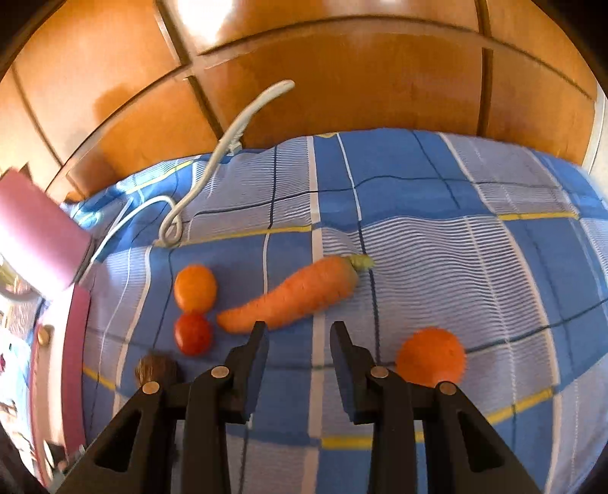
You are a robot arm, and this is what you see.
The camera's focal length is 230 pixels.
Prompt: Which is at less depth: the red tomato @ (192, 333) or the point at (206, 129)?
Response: The red tomato @ (192, 333) is the nearer one.

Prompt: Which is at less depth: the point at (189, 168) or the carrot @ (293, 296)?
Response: The carrot @ (293, 296) is the nearer one.

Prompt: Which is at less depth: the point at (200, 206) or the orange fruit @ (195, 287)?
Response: The orange fruit @ (195, 287) is the nearer one.

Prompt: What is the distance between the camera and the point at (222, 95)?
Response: Roughly 0.230 meters.

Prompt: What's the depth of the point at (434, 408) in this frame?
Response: Looks like 0.062 meters.

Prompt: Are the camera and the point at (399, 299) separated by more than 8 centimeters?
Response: Yes

